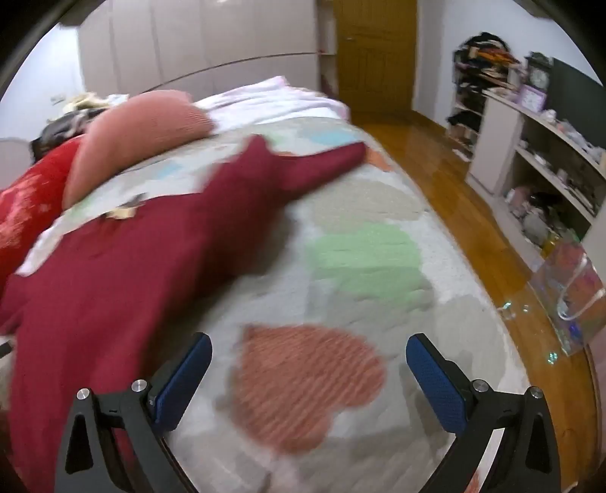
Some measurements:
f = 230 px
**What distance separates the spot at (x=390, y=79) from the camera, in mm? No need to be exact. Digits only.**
1876

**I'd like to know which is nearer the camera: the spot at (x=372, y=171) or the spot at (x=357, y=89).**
spot at (x=372, y=171)

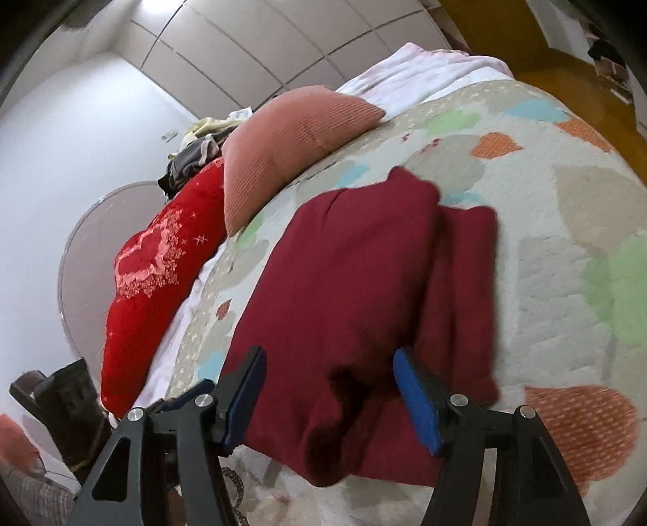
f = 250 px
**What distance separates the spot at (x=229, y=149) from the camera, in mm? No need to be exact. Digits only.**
534

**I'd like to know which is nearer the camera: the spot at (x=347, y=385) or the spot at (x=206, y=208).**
spot at (x=347, y=385)

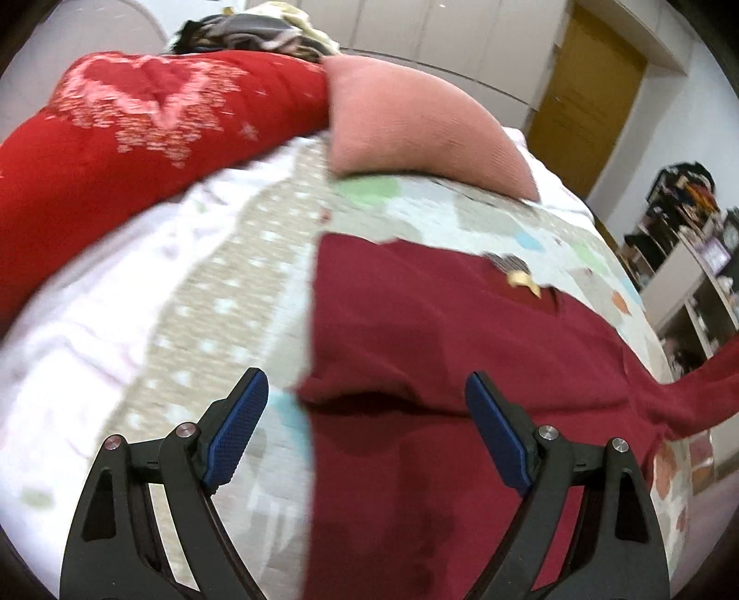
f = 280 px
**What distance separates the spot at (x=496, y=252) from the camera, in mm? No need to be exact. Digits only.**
341

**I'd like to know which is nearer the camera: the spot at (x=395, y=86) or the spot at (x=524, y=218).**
spot at (x=395, y=86)

